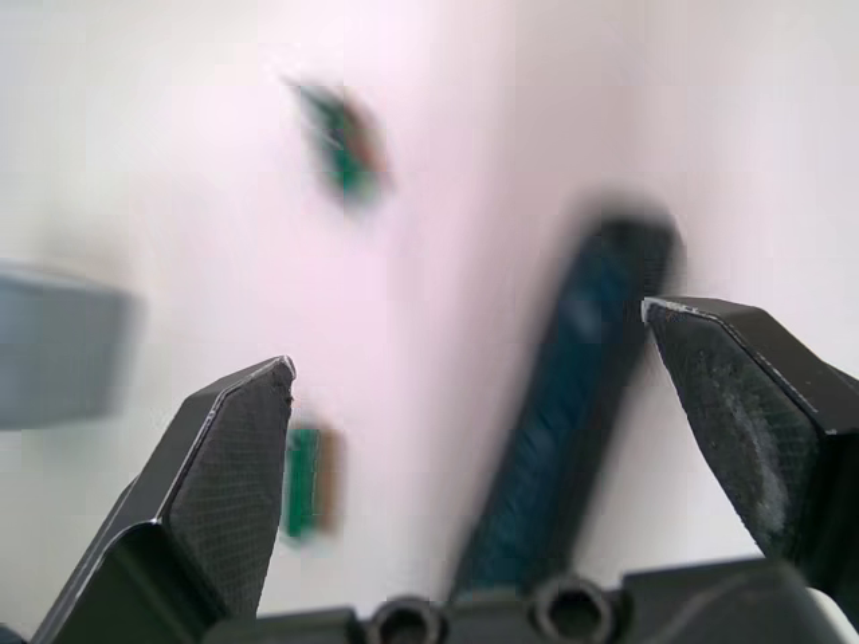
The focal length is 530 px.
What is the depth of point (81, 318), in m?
0.243
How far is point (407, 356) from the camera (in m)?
0.196
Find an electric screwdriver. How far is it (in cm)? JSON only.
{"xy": [571, 401], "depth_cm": 16.1}
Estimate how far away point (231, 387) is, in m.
0.083
